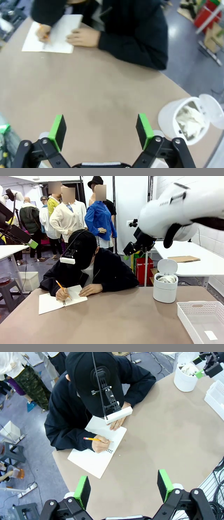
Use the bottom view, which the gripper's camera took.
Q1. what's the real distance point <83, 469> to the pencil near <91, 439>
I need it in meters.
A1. about 0.163 m

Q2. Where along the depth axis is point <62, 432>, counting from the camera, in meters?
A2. about 0.601 m

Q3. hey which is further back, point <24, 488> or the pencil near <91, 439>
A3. point <24, 488>

